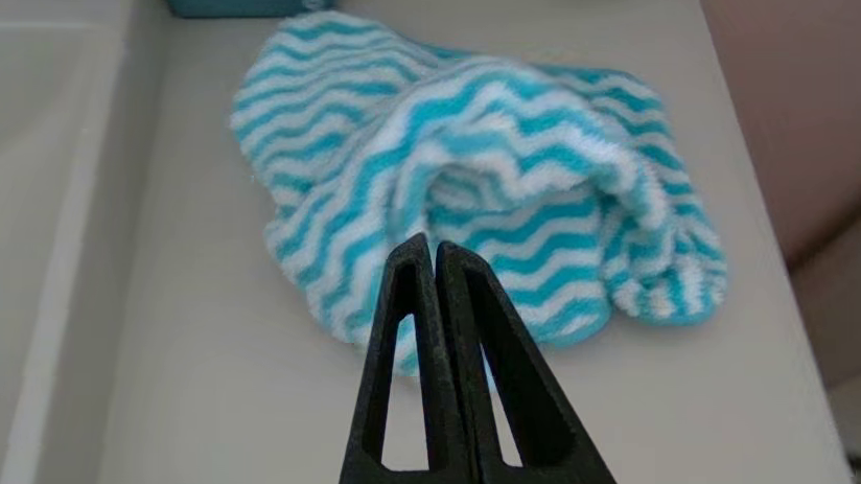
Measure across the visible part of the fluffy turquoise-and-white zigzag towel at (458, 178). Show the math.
True size ≈ 23.6 cm
Opposite edges: (260, 181), (686, 175)
Size in pixels = √((686 - 260)² + (181 - 175)²) = 426 px
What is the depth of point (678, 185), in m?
0.377
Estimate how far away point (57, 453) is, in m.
0.292
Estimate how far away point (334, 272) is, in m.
0.321
